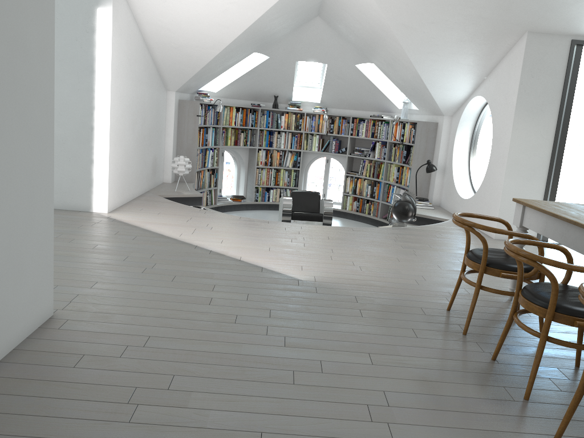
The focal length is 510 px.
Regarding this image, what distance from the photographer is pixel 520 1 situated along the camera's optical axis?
5299 mm

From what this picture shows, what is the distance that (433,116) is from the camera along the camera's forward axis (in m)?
8.69

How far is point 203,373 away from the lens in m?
2.48

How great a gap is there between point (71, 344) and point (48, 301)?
1.29 feet

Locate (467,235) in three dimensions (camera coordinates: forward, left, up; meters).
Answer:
(3.50, -1.22, -0.22)

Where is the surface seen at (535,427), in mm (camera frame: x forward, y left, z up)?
(2273, -1096, -1006)

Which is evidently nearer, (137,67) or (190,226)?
(190,226)

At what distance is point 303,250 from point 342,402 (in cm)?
263

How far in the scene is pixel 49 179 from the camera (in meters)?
2.79

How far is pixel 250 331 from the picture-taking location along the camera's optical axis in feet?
9.85

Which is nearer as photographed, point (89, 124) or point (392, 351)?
point (392, 351)

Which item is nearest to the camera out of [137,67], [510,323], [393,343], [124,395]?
[124,395]

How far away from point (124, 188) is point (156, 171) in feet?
5.13

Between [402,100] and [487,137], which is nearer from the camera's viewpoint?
[402,100]

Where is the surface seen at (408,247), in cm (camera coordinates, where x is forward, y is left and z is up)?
(538, -124, -47)

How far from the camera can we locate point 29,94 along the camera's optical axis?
250cm

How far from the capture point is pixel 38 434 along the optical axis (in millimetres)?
1931

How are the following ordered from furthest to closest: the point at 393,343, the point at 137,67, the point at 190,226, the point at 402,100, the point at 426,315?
1. the point at 402,100
2. the point at 137,67
3. the point at 190,226
4. the point at 426,315
5. the point at 393,343

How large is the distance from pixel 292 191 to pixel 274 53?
242cm

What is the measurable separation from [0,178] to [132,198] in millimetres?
4423

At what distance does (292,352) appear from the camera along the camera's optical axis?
2780 millimetres

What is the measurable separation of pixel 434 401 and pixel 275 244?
2809mm

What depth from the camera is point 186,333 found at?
9.52 ft
